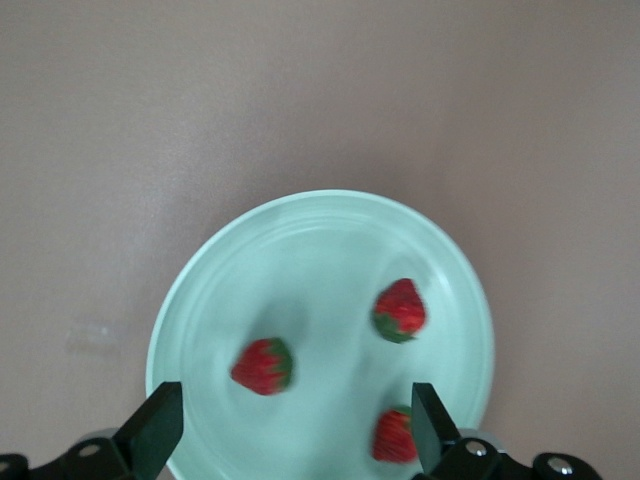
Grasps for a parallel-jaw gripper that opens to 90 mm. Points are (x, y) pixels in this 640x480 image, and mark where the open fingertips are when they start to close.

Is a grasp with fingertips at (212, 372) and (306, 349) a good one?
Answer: Yes

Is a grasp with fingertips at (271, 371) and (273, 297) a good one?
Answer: No

